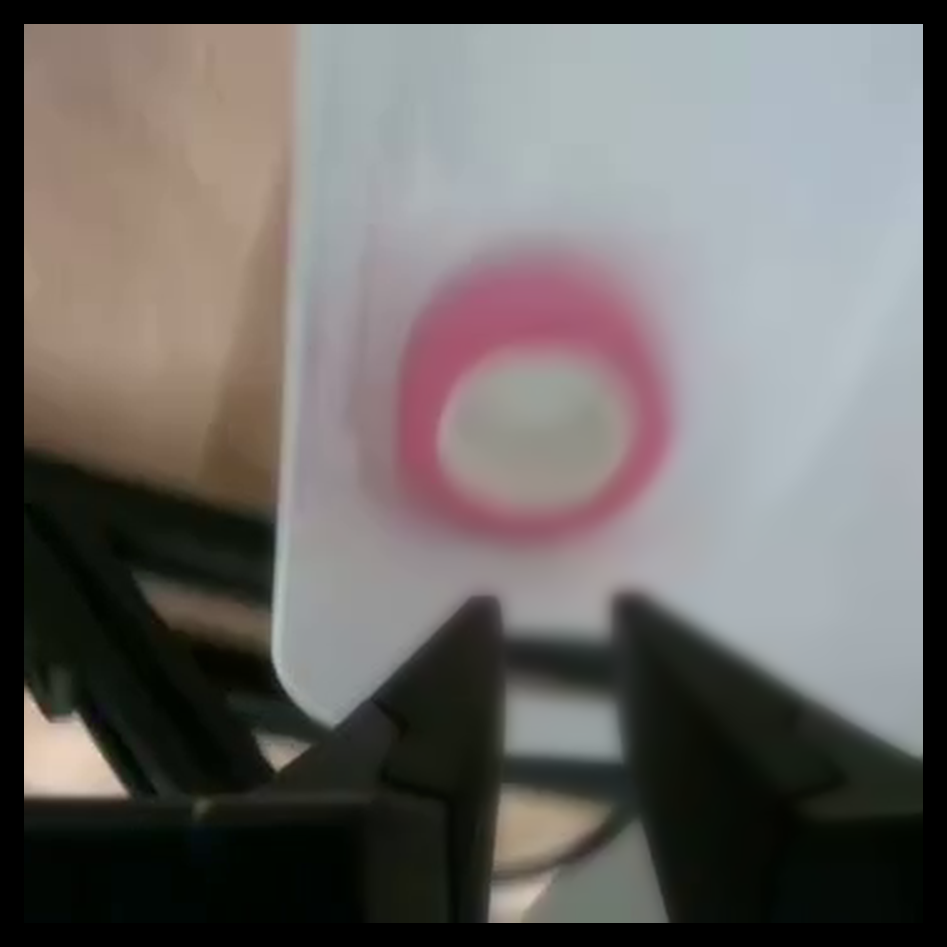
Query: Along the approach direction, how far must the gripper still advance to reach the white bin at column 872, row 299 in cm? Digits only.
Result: 10.6
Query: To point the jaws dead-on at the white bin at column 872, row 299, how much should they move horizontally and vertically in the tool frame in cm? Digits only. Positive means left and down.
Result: [-8.7, -3.0]
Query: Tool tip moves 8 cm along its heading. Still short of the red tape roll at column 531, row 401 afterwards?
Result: yes
